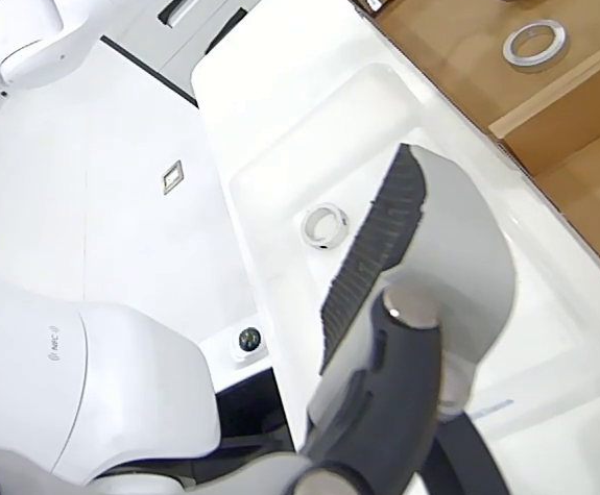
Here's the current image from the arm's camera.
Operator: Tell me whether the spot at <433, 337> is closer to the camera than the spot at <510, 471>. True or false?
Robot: True
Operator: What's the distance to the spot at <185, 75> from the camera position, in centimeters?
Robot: Looks like 107.3 centimetres.
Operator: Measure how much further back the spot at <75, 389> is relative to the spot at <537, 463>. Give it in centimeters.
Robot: My estimate is 7.3 centimetres.
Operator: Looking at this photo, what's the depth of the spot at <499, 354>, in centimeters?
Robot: I'd estimate 43.9 centimetres.
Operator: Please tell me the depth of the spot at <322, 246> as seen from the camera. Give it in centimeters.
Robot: It's roughly 55.9 centimetres from the lens.
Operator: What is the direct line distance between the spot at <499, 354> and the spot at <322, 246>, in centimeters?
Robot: Roughly 18.9 centimetres.
